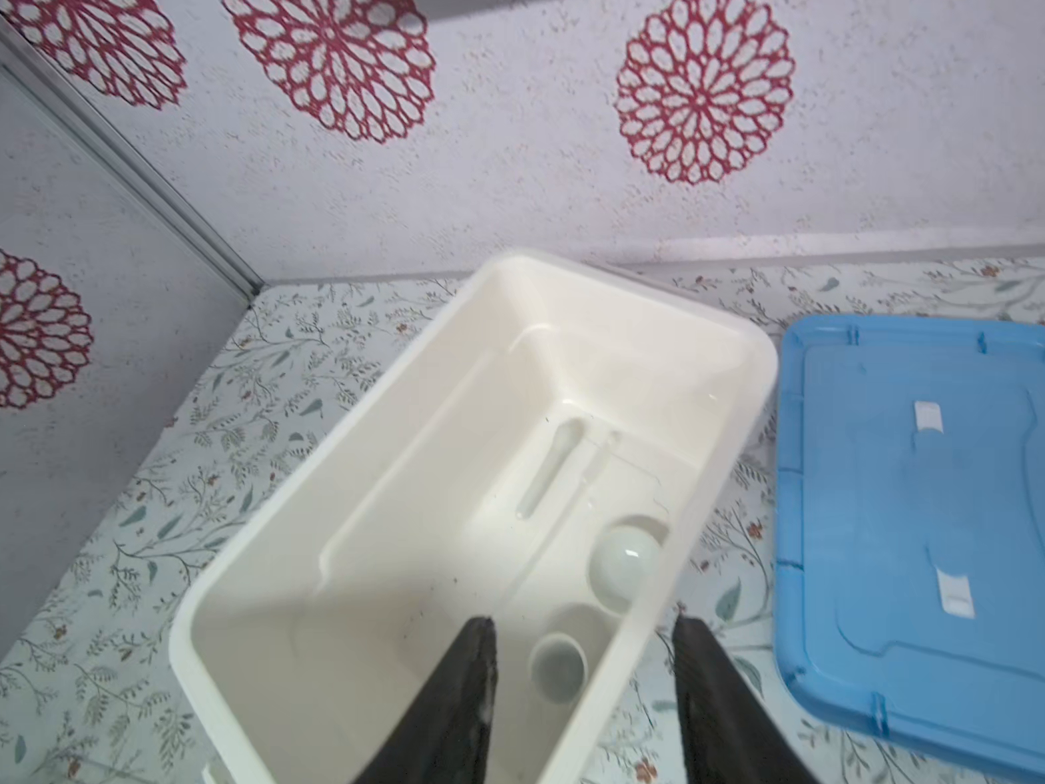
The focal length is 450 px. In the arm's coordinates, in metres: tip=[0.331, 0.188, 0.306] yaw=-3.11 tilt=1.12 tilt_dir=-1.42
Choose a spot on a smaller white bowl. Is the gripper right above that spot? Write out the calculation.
Smaller white bowl: pixel (557, 669)
Going straight down, the gripper lands at: (678, 711)
Error right in the picture ≈ -0.080 m
Error up in the picture ≈ 0.024 m
Picture right, in the arm's axes = (cos(yaw), sin(yaw)) = (cos(-3.11), sin(-3.11)) = (-1.000, -0.032)
Picture up, in the arm's axes = (-sin(yaw), cos(yaw)) = (0.032, -1.000)
Move = error right * picture right + error up * picture up = -0.080 * (-1.000, -0.032) + 0.024 * (0.032, -1.000) = (0.081, -0.021) m
New position = tip + move = (0.331, 0.188) + (0.081, -0.021) = (0.412, 0.167) m
Distance to move = sqrt(0.081^2 + (-0.021)^2) = 0.084 m
Lined up (within 0.02 m)? 0.084 >= 0.02, so no
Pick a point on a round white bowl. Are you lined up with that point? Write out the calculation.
Round white bowl: pixel (625, 561)
Going straight down, the gripper lands at: (678, 711)
Error right in the picture ≈ -0.030 m
Error up in the picture ≈ 0.097 m
Picture right, in the arm's axes = (cos(yaw), sin(yaw)) = (cos(-3.11), sin(-3.11)) = (-1.000, -0.032)
Picture up, in the arm's axes = (-sin(yaw), cos(yaw)) = (0.032, -1.000)
Move = error right * picture right + error up * picture up = -0.030 * (-1.000, -0.032) + 0.097 * (0.032, -1.000) = (0.033, -0.096) m
New position = tip + move = (0.331, 0.188) + (0.033, -0.096) = (0.364, 0.092) m
Distance to move = sqrt(0.033^2 + (-0.096)^2) = 0.102 m
Lined up (within 0.02 m)? 0.102 >= 0.02, so no
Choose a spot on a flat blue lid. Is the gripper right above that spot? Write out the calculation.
Flat blue lid: pixel (988, 519)
Going straight down, the gripper lands at: (678, 711)
Error right in the picture ≈ 0.249 m
Error up in the picture ≈ 0.108 m
Picture right, in the arm's axes = (cos(yaw), sin(yaw)) = (cos(-3.11), sin(-3.11)) = (-1.000, -0.032)
Picture up, in the arm's axes = (-sin(yaw), cos(yaw)) = (0.032, -1.000)
Move = error right * picture right + error up * picture up = 0.249 * (-1.000, -0.032) + 0.108 * (0.032, -1.000) = (-0.246, -0.116) m
New position = tip + move = (0.331, 0.188) + (-0.246, -0.116) = (0.085, 0.072) m
Distance to move = sqrt((-0.246)^2 + (-0.116)^2) = 0.272 m
Lined up (within 0.02 m)? 0.272 >= 0.02, so no
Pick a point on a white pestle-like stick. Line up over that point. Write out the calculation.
White pestle-like stick: pixel (552, 470)
Going straight down, the gripper lands at: (678, 711)
Error right in the picture ≈ -0.099 m
Error up in the picture ≈ 0.189 m
Picture right, in the arm's axes = (cos(yaw), sin(yaw)) = (cos(-3.11), sin(-3.11)) = (-1.000, -0.032)
Picture up, in the arm's axes = (-sin(yaw), cos(yaw)) = (0.032, -1.000)
Move = error right * picture right + error up * picture up = -0.099 * (-1.000, -0.032) + 0.189 * (0.032, -1.000) = (0.105, -0.186) m
New position = tip + move = (0.331, 0.188) + (0.105, -0.186) = (0.436, 0.002) m
Distance to move = sqrt(0.105^2 + (-0.186)^2) = 0.214 m
Already lined up (within 0.02 m)? 0.214 >= 0.02, so no
